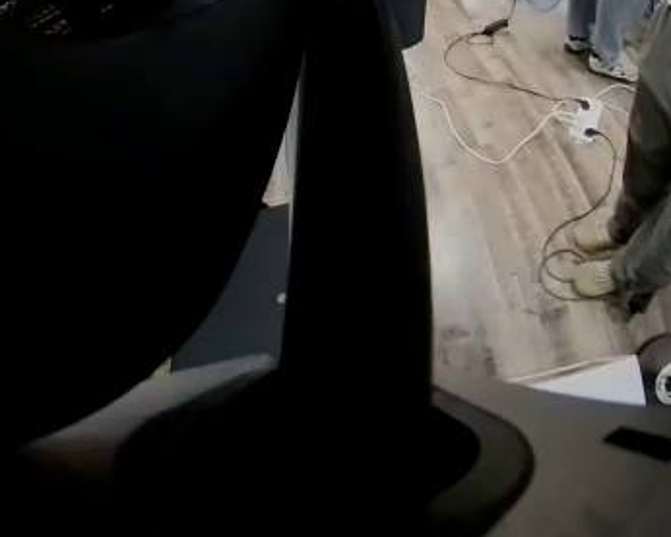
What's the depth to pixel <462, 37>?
125.2 centimeters

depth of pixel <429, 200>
111.8 centimeters

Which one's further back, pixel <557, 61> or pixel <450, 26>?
pixel <450, 26>

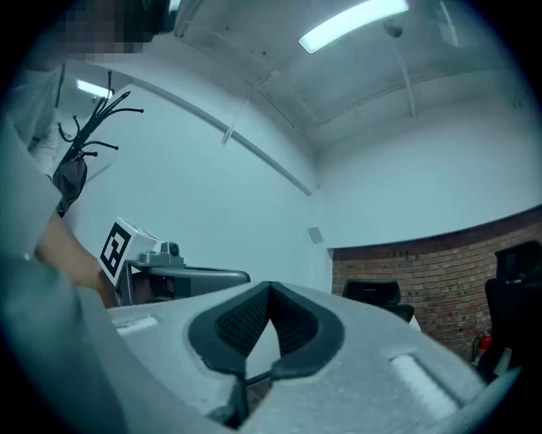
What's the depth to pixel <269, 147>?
136.0 centimeters

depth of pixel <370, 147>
153.2 centimeters

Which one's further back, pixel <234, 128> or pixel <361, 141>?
pixel <361, 141>

